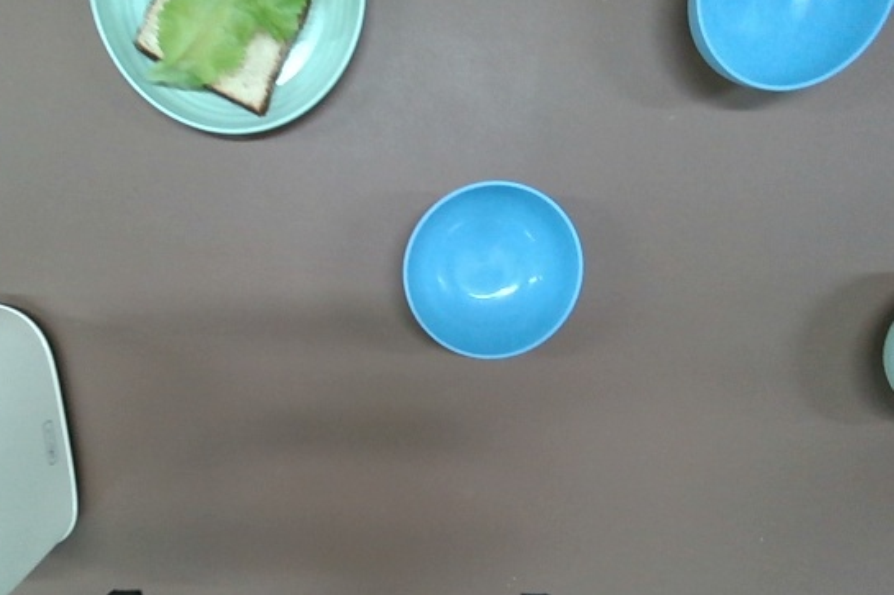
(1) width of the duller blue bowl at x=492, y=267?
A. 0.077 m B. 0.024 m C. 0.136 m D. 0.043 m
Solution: C. 0.136 m
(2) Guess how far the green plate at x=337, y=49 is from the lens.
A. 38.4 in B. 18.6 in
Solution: B. 18.6 in
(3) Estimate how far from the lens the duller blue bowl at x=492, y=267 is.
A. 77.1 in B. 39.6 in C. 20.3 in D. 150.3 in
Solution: C. 20.3 in
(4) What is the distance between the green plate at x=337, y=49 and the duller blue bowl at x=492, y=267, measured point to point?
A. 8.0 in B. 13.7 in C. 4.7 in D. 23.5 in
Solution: A. 8.0 in
